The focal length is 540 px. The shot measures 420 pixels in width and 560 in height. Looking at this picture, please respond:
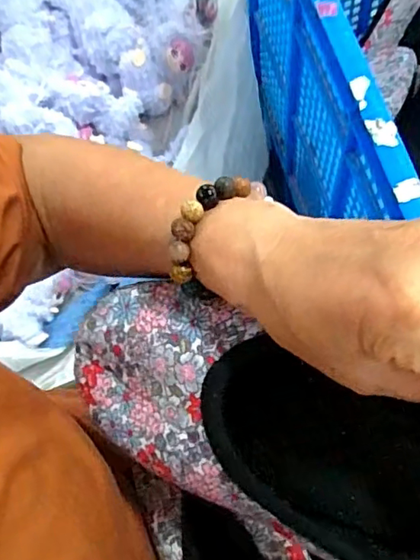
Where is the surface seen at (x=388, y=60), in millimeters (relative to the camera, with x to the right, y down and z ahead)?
(262, -307, 810)

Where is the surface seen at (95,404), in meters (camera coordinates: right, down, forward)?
(-0.057, 0.066, 0.276)

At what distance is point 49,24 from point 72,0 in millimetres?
65

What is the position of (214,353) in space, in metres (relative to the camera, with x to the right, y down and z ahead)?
(0.003, 0.035, 0.244)

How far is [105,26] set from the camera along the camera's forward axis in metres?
0.980

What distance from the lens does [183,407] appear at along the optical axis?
0.248 m

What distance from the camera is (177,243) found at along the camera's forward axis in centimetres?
23.7

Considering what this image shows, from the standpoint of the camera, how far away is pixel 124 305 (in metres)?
0.276

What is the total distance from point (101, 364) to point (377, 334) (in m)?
0.158

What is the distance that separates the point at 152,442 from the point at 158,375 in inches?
1.34

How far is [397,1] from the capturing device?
2.786 ft

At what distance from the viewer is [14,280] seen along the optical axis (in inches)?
12.76

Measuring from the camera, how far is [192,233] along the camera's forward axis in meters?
0.237

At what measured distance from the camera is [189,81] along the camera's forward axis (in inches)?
39.22

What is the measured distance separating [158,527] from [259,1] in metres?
0.734

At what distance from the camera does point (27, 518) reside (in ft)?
0.750
